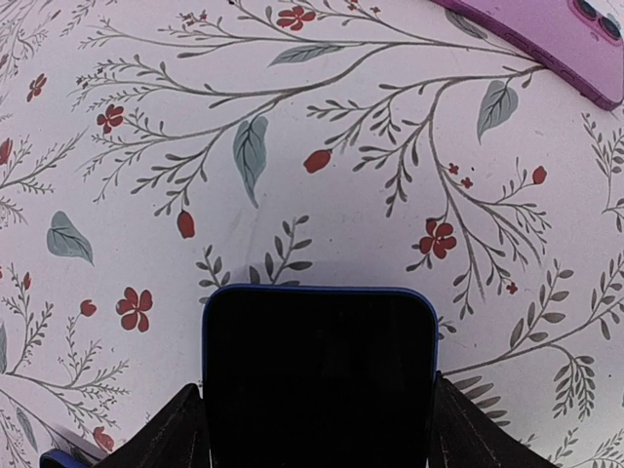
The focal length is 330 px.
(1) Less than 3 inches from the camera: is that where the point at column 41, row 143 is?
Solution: No
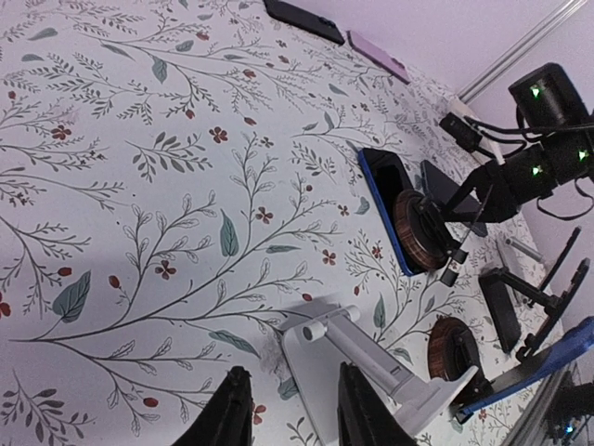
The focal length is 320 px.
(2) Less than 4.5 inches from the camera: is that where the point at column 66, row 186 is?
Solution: No
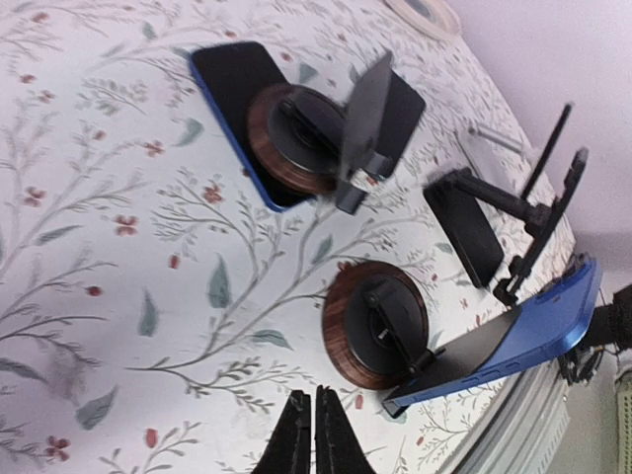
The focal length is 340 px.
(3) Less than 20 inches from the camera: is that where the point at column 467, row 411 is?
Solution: Yes
